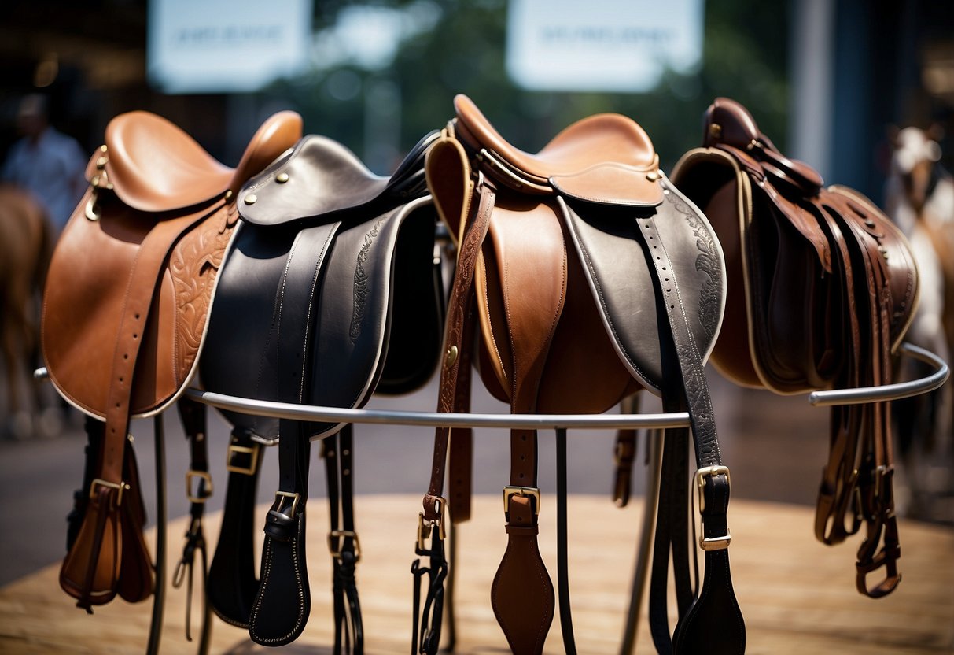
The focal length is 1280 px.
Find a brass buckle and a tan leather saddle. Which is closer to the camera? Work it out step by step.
Brass buckle: at (702, 505), depth ≈ 195.6 cm
Tan leather saddle: at (138, 318), depth ≈ 222.2 cm
Compare the depths: 195.6 < 222.2
Closer: brass buckle
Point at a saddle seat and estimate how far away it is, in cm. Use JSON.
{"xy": [572, 157], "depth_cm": 236.5}
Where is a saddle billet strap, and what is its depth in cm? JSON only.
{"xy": [295, 449], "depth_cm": 207.6}
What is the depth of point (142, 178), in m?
2.413
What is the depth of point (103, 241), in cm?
235.9
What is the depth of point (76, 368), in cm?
228.3
